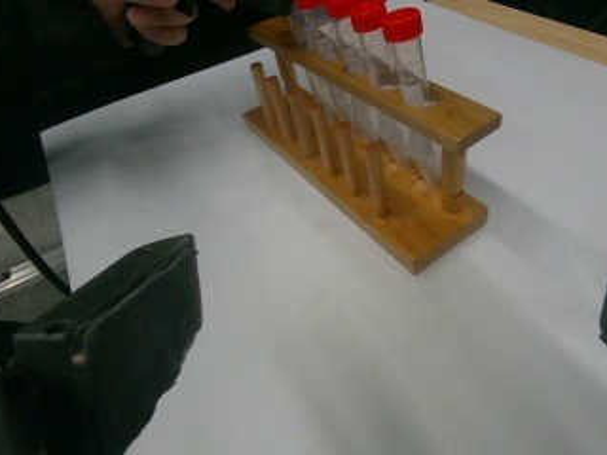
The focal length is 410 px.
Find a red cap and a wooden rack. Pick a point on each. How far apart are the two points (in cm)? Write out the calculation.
Red cap: at (401, 21), depth: about 20.9 cm
Wooden rack: at (418, 218), depth: about 27.3 cm
Gap in the image plane: about 10.1 cm
Depth gap = 27.3 - 20.9 = 6.4 cm
Straight-line distance = sqrt(gap in the image plane^2 + depth gap^2) = sqrt(10.1^2 + 6.4^2) = 12.0 cm
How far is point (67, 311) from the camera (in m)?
0.059
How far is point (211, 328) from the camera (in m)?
0.251
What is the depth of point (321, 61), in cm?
29.3
